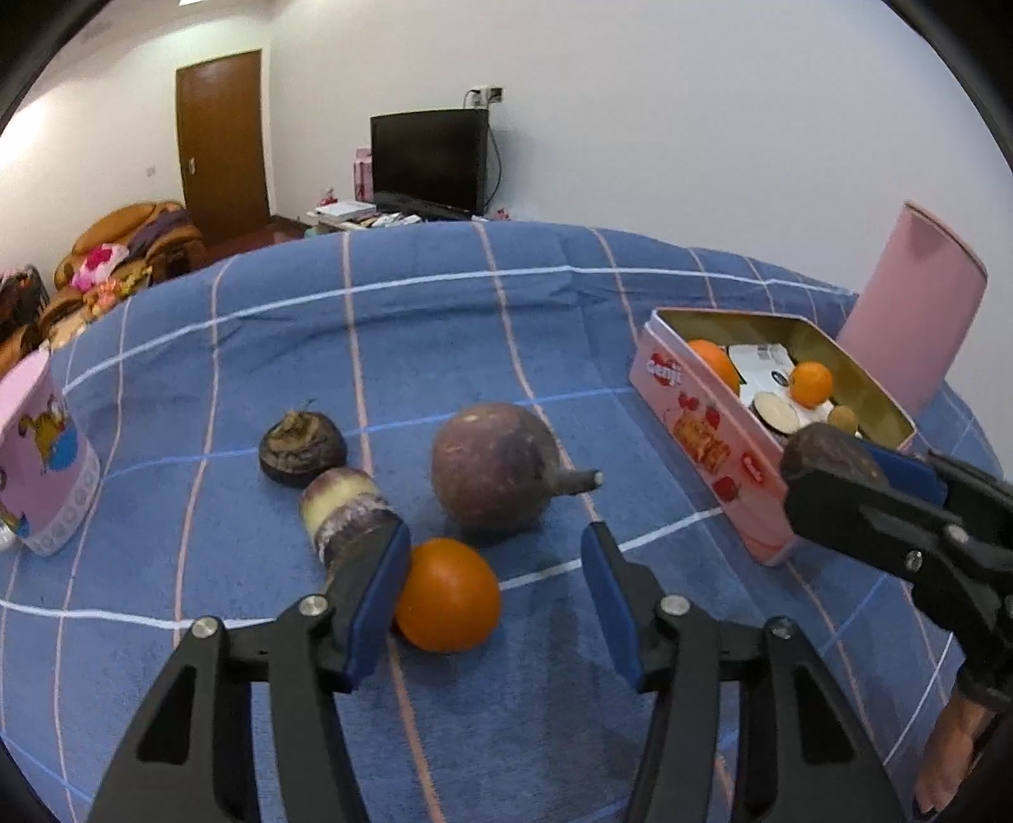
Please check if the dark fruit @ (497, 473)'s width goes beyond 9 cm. no
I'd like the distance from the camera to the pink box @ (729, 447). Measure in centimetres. ~15.8 cm
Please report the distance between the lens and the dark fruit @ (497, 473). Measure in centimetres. ~12.4 cm
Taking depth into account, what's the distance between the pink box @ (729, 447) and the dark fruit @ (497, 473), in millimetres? ~114 mm
